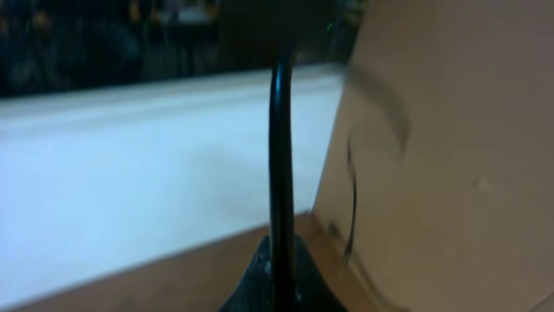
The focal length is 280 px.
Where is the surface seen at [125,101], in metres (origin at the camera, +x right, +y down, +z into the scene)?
(-0.232, -0.082, 0.435)

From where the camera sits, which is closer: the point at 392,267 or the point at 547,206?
the point at 547,206

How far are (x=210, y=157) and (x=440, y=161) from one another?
38.1cm

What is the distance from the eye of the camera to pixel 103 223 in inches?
19.63

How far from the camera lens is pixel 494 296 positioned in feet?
1.186

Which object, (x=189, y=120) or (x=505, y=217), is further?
(x=189, y=120)

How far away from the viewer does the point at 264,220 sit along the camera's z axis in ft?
2.352

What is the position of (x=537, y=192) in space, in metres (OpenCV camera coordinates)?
(0.280, 0.040, 0.295)

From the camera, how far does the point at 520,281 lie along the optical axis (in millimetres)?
330

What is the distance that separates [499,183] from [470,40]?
17.0 cm

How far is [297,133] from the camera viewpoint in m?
0.587

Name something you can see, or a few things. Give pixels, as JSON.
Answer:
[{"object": "thick black arm wire", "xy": [279, 139]}]

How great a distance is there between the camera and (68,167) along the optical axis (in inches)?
16.68

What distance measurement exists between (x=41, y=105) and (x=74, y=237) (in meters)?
0.233

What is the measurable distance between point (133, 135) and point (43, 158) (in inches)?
4.82

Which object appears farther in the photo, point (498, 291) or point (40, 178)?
point (40, 178)

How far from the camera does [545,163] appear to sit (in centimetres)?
28.4

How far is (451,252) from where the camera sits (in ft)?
1.327
